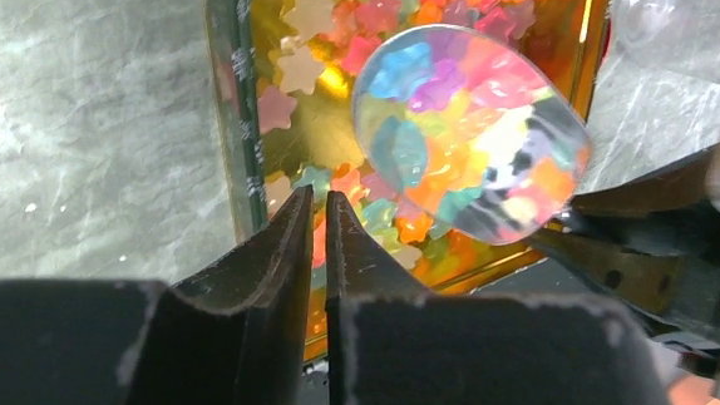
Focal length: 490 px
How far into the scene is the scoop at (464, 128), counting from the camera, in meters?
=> 0.176
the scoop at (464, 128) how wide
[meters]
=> 0.064
